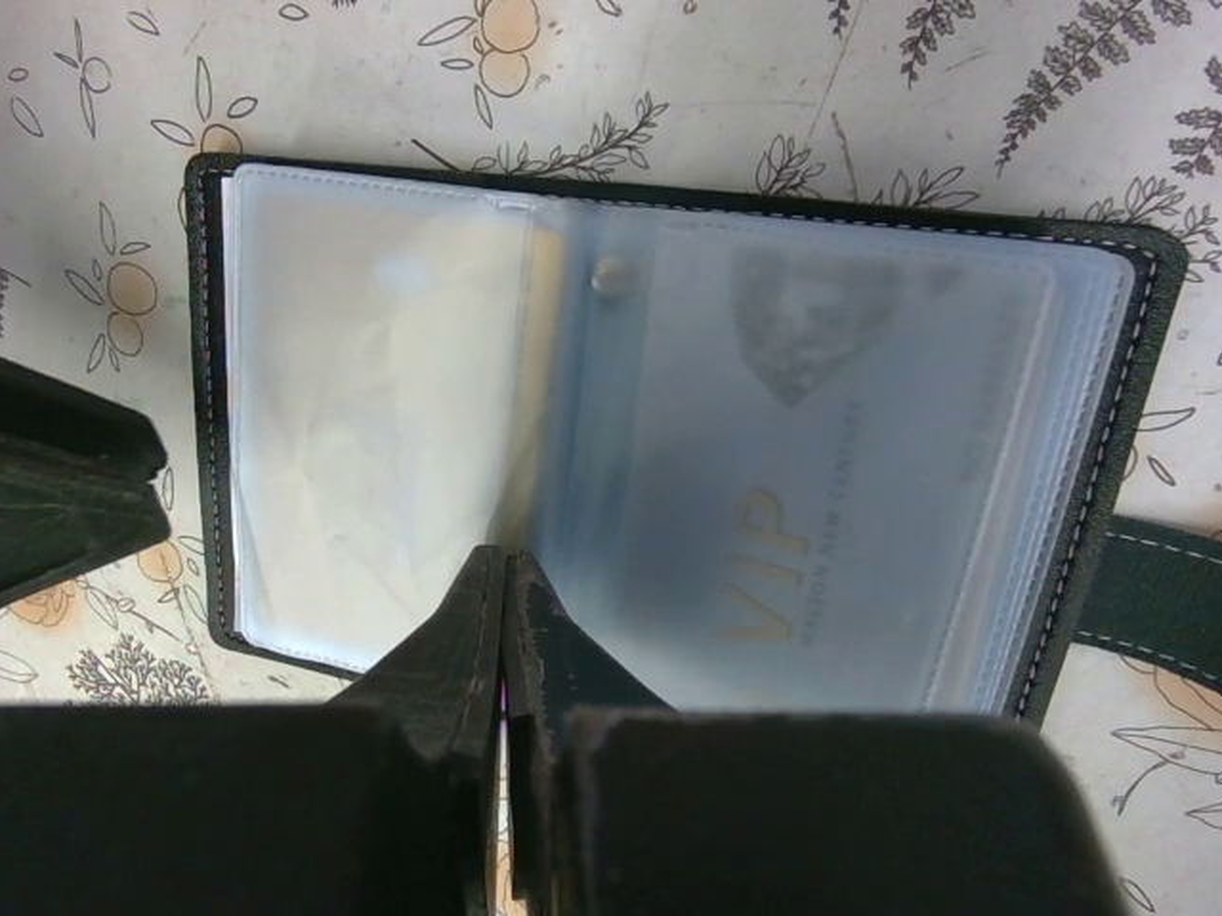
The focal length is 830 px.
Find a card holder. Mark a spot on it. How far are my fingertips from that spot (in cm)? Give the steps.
Where the fingertips would meet: pixel (505, 569), depth ≈ 14.9 cm
Card holder: pixel (757, 401), depth ≈ 13.4 cm
Ahead = object depth − fingertip depth = 13.4 − 14.9 = -1.5 cm
Right of the fingertips ≈ 4.1 cm
Down from the fingertips ≈ -2.9 cm
Total distance = √(ahead² + right² + down²) = √((-1.5)² + 4.1² + (-2.9)²) = 5.2 cm
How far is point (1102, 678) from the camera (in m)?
0.131
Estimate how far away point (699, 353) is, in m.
0.135
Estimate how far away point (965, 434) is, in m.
0.126
